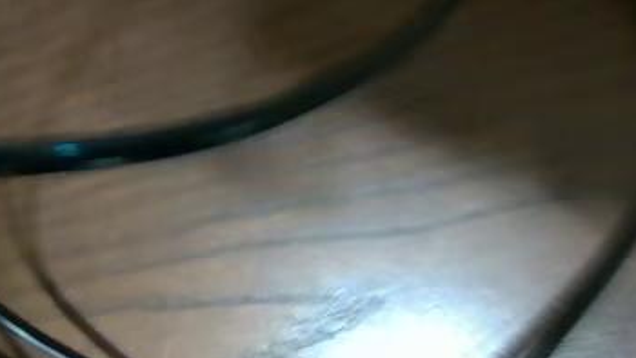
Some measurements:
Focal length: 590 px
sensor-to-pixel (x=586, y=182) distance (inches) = 5.2
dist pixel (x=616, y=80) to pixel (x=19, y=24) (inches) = 5.7
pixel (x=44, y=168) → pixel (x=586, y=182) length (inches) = 5.4
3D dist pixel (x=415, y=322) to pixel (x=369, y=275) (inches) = 0.6
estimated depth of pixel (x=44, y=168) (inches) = 6.3
